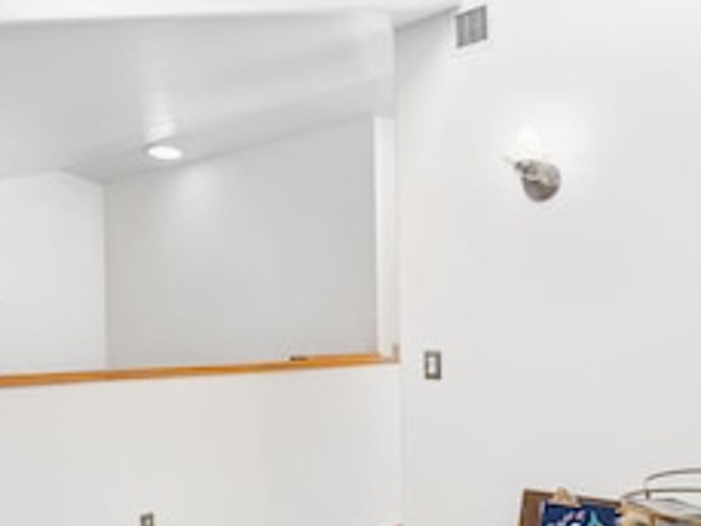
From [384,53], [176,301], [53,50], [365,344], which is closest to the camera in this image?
[53,50]

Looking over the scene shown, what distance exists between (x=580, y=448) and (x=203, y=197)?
410cm

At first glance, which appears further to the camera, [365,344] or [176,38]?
[365,344]

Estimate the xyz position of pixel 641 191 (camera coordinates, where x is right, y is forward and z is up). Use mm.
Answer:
(921, 3189, 220)

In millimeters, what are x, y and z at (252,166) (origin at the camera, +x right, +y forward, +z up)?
(-749, 6333, 681)

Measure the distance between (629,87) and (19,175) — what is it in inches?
192

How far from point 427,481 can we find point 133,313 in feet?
13.8

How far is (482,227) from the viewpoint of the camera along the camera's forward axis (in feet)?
11.6

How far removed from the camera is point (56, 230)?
7259 millimetres

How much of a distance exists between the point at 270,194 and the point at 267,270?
1.77ft

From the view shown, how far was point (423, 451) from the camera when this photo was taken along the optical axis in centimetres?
363

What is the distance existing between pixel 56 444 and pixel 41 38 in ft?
5.27

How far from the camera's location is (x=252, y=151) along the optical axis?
6.33 metres

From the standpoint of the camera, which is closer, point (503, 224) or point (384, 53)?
point (503, 224)

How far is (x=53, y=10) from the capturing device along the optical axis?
2.72 meters

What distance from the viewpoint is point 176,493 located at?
3890mm

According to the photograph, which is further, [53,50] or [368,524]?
[368,524]

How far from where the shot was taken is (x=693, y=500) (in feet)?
9.95

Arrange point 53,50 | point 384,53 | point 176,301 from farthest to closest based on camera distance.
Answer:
point 176,301, point 384,53, point 53,50

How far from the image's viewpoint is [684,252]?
10.1 ft

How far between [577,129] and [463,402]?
1082 millimetres

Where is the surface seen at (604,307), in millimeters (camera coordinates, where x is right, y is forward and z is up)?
(836, 3241, -170)

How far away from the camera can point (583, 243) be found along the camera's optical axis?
3.30 m
